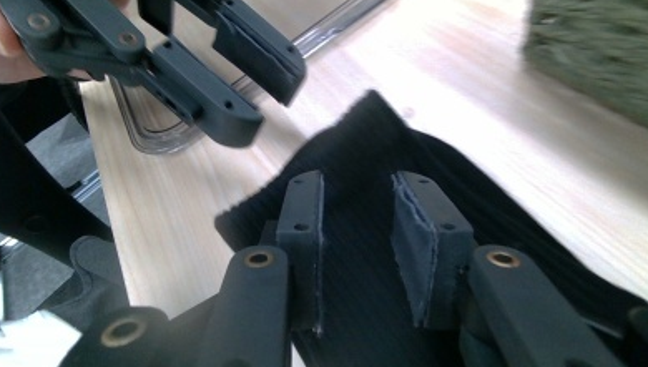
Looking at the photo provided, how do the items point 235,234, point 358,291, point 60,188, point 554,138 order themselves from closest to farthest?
point 358,291, point 554,138, point 235,234, point 60,188

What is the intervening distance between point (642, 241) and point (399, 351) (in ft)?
0.273

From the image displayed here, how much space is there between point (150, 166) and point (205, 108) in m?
0.103

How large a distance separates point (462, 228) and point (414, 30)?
146 mm

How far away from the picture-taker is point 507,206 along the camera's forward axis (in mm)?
116

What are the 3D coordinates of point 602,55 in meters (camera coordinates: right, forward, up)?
(0.095, 0.121, 0.044)

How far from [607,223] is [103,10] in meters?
0.169

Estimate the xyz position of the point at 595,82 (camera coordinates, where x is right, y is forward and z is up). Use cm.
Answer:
(9.8, 12.8, 3.7)

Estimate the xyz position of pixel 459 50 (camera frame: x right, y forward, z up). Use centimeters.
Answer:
(6.4, 16.8, 6.3)

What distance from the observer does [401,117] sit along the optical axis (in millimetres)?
161

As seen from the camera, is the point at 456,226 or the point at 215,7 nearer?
the point at 456,226

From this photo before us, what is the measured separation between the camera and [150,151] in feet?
0.656

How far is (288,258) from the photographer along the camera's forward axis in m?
0.069

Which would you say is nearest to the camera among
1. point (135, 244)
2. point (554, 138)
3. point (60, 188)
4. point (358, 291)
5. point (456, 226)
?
point (456, 226)

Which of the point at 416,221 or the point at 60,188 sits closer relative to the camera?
the point at 416,221

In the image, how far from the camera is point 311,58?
0.658 feet

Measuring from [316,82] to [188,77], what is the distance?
90 millimetres

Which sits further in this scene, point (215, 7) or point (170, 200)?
point (170, 200)

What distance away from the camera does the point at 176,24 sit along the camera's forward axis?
26.9 cm

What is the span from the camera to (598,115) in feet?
0.430

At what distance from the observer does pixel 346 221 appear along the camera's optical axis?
122 mm

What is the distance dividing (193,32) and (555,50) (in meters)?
0.224

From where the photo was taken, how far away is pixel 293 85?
0.436 ft
